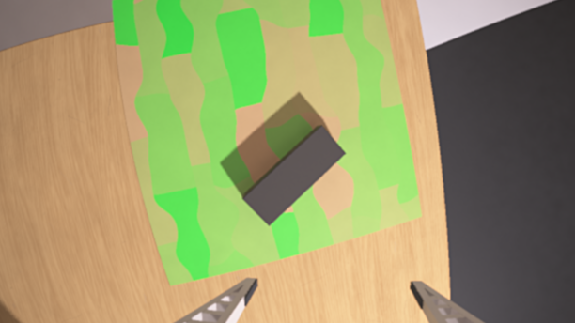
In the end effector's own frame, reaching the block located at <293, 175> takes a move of 48 mm to the left, 36 mm up and 248 mm forward.
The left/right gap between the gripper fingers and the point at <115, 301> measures 282 mm to the left.
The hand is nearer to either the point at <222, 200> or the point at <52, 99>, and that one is the point at <222, 200>.
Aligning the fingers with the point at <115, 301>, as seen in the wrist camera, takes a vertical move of 129 mm down.
